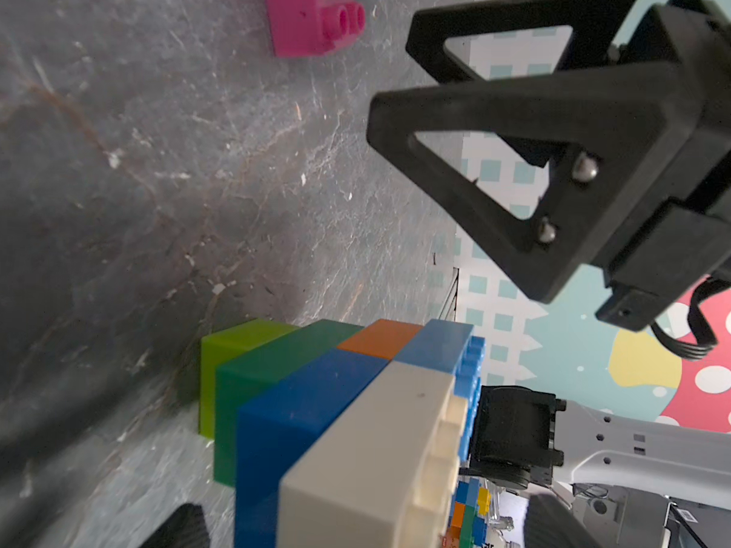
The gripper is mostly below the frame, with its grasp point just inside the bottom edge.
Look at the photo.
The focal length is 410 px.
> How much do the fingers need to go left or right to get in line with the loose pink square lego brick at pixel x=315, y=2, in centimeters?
left: 1.5 centimeters
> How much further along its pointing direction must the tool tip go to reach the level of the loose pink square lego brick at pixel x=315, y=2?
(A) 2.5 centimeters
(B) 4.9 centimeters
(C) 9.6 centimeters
(C) 9.6 centimeters
